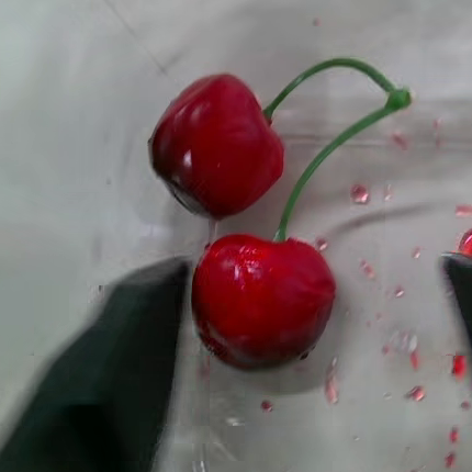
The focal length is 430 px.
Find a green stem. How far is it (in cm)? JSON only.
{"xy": [276, 101], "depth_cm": 11.5}
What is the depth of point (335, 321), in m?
0.110
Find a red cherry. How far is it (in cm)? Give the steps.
Location: (263, 293)
Opposite edges: (192, 296), (331, 309)
Size in the image = √((331 - 192)² + (309 - 296)²) = 140 px
Physical size ≈ 3.1 cm
Distance = focal length × physical size / size in the image = 430 × 3.1 / 140 = 9.5 cm
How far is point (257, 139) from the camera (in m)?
0.098
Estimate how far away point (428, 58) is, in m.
0.111
